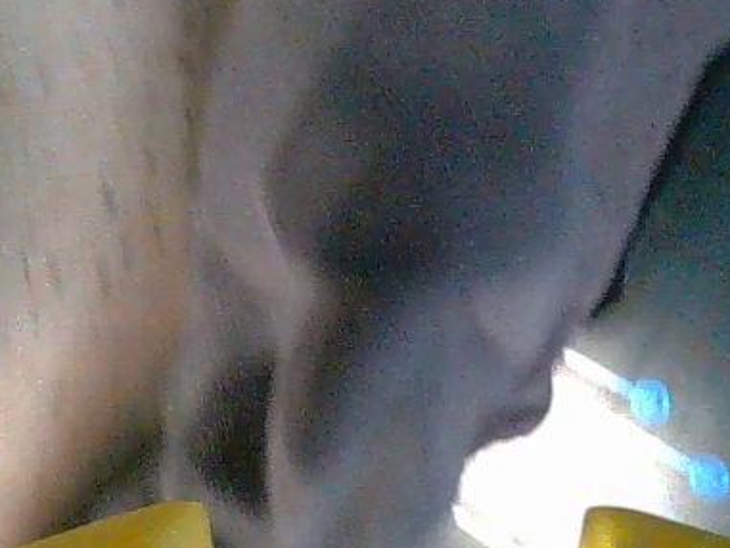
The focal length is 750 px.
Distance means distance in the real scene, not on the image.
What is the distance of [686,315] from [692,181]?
2.37 inches

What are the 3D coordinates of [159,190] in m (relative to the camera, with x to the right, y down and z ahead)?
(-0.033, -0.013, 0.121)

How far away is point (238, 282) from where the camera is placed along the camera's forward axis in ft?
0.483

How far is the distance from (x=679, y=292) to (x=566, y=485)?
113mm

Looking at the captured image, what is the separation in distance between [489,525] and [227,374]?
280mm

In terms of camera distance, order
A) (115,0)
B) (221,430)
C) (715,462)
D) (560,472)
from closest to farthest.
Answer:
(115,0) → (221,430) → (715,462) → (560,472)

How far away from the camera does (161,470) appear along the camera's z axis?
163 millimetres

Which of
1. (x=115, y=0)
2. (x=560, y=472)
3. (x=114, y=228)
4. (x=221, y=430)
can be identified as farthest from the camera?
(x=560, y=472)

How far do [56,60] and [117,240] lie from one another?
3.3 cm

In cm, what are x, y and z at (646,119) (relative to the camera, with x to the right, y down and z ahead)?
(9.8, -5.3, 25.5)

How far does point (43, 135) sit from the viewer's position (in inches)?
3.81

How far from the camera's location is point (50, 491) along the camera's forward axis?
5.35 inches

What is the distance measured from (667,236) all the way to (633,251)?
0.65 inches

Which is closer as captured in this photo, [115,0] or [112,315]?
[115,0]

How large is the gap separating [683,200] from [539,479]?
156mm

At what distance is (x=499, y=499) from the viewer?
391 millimetres

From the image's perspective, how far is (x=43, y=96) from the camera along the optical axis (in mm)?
94

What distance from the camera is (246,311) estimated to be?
0.500 ft

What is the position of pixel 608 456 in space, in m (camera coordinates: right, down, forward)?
(0.118, 0.089, 0.360)

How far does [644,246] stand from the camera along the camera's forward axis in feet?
1.105

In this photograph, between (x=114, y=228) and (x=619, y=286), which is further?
(x=619, y=286)

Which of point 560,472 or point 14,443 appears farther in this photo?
point 560,472

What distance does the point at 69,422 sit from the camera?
0.428ft
